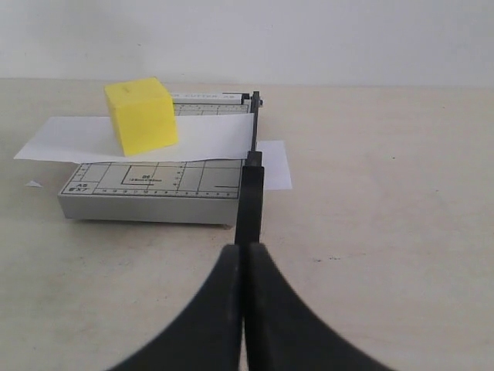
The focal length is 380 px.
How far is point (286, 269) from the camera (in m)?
0.338
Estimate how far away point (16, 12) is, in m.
0.642
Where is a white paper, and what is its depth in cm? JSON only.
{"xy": [276, 175], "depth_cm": 45.1}
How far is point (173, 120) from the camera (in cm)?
42.4
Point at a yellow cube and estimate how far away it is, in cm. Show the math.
Position in the image: (141, 110)
Endpoints: (134, 80), (152, 149)
Apparent size = √((152 − 134)² + (149 − 80)²) = 71 px
Real size ≈ 8.2 cm
Distance from the camera = focal length × real size ÷ apparent size = 380 × 8.2 ÷ 71 = 43.9 cm
